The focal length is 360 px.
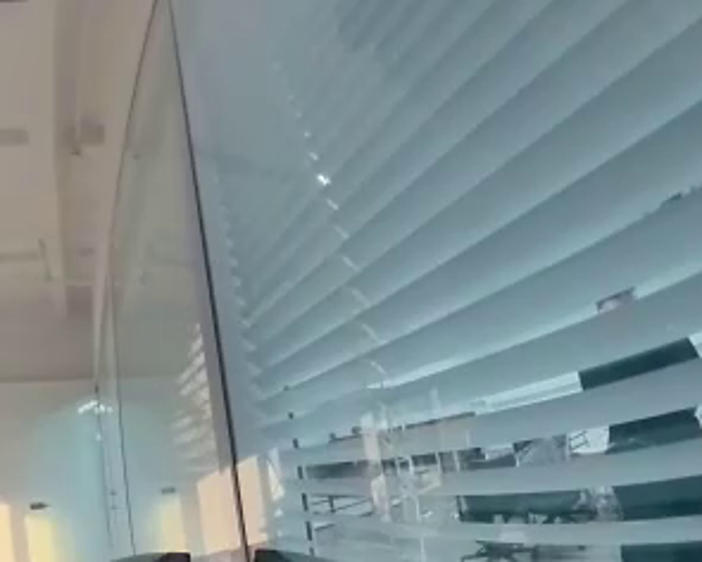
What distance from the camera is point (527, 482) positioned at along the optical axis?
0.152m

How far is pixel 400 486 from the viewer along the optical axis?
20.4 centimetres

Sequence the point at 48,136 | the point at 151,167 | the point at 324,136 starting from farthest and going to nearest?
the point at 48,136 > the point at 151,167 > the point at 324,136

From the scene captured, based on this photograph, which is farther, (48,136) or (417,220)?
(48,136)

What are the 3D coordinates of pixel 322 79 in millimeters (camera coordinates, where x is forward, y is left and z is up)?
(288, 15, 161)

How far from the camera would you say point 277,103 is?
342mm

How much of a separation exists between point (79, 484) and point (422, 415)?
14.896 ft

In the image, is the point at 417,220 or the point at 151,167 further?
the point at 151,167

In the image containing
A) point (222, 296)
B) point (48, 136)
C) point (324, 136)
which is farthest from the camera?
point (48, 136)

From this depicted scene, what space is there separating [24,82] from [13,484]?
3.999m

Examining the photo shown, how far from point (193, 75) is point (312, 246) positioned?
1.476 feet

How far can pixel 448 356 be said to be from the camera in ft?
0.624

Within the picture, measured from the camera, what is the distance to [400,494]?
203 millimetres

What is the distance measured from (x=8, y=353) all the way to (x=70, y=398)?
98.4 cm

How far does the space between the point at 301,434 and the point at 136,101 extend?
47.31 inches

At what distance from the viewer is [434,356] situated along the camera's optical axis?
19.6 cm

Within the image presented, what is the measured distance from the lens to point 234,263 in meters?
0.387

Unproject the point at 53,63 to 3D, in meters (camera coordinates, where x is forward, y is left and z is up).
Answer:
(1.500, 1.483, 1.353)

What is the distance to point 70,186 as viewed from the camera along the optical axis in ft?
7.505

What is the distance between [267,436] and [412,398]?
0.169m

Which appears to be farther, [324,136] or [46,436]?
[46,436]

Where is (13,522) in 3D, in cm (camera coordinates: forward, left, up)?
(211.7, 354.0, -251.7)

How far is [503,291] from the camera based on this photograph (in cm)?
17.4
